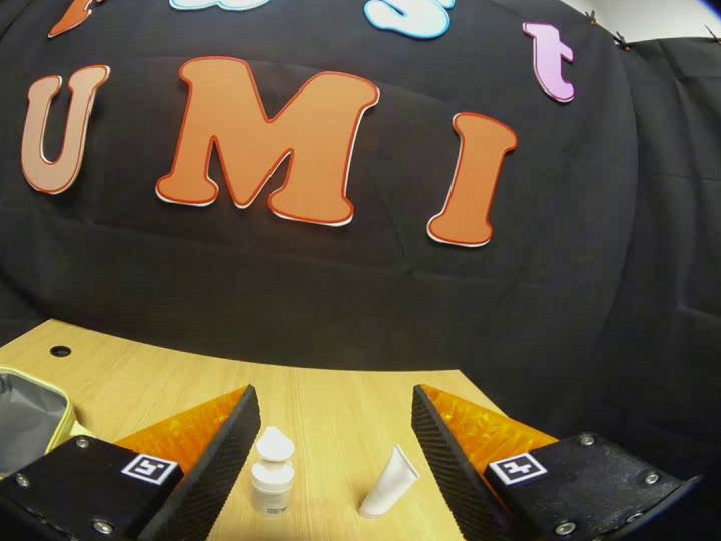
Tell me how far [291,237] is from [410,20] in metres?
0.549

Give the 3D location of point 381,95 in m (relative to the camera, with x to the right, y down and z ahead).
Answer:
(0.044, -0.346, 0.489)

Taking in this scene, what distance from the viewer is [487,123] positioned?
1.788ft

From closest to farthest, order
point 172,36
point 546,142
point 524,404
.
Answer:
point 172,36 < point 546,142 < point 524,404

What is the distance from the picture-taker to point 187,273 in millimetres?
541

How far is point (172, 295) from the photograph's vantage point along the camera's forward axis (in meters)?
0.554

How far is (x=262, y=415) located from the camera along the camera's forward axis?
19.66 inches

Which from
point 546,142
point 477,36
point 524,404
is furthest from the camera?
point 524,404

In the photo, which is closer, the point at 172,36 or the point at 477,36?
the point at 172,36

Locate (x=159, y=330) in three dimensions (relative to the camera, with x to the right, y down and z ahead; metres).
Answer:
(-0.424, 0.153, 0.584)

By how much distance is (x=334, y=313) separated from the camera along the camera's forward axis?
2.070ft

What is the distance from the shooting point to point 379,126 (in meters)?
0.507

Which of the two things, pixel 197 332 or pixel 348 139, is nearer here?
pixel 348 139

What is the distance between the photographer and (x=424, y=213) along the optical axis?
22.83 inches

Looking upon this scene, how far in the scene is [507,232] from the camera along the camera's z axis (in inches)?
24.94

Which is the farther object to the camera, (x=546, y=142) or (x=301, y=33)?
(x=546, y=142)

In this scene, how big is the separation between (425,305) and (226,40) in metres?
0.707

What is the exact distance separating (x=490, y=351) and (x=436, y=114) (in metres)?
0.627

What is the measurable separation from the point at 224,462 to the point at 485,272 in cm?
65.2

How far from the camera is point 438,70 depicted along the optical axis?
1.615 feet

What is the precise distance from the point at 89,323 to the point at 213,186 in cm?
48.9

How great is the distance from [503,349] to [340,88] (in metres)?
0.757

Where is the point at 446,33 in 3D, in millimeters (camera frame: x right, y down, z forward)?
(191, -531, 466)
